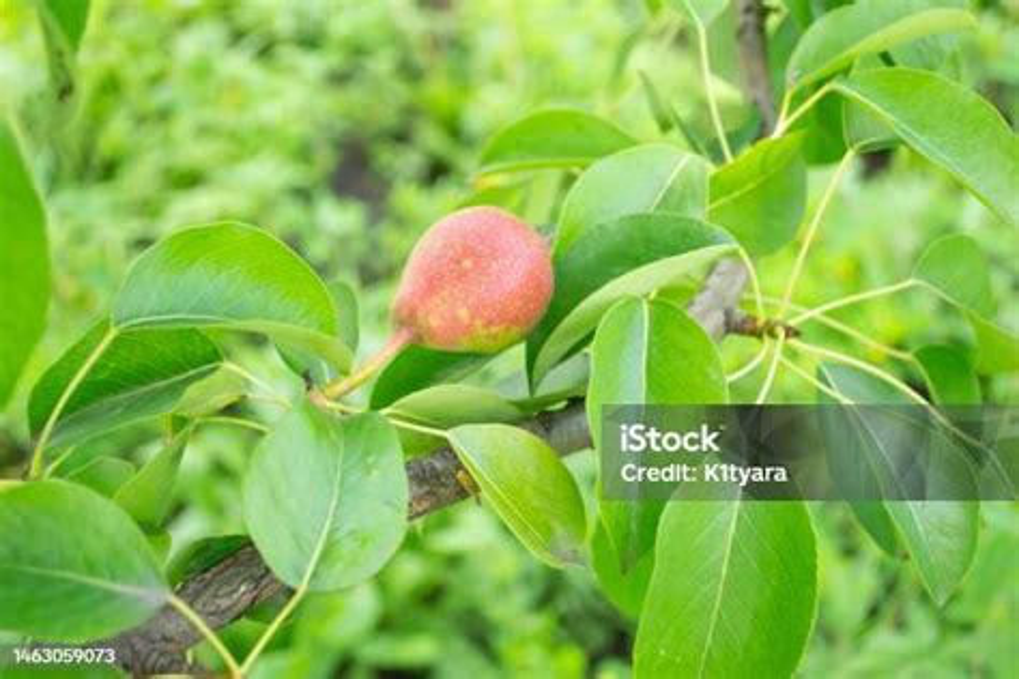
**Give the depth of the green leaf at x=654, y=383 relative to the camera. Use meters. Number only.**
0.511

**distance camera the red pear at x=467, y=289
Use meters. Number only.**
0.527

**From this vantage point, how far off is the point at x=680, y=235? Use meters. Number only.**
0.521

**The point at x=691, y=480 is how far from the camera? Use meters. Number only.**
0.516

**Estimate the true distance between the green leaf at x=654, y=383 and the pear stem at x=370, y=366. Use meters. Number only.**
0.073

